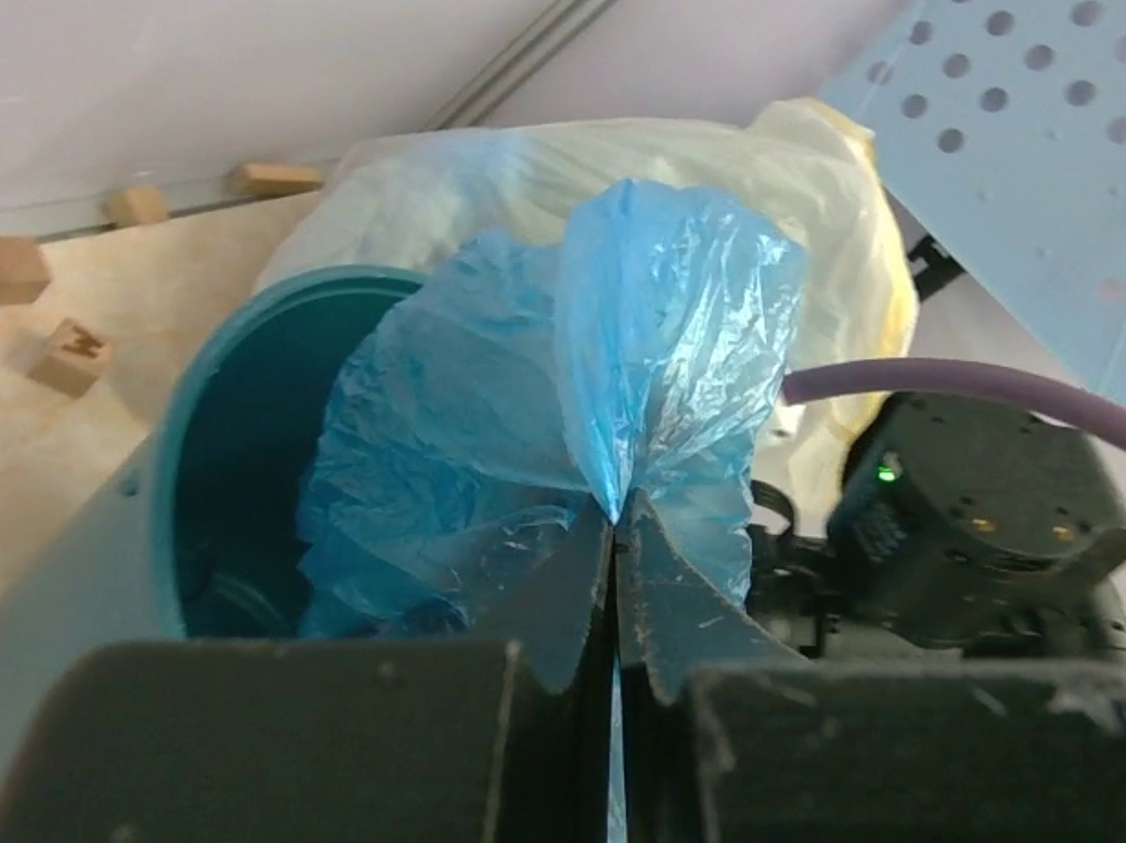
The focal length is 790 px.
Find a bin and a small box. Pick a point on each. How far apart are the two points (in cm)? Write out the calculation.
Bin: at (168, 564), depth ≈ 21.1 cm
Small box: at (6, 276), depth ≈ 44.7 cm
Difference in the image plane ≈ 25.8 cm
Depth difference = 44.7 - 21.1 = 23.6 cm
Distance = √(difference in the image plane² + depth difference²) = √(25.8² + 23.6²) = 35.0 cm
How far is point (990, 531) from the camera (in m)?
0.19
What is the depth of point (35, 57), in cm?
39.9
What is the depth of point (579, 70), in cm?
79.8
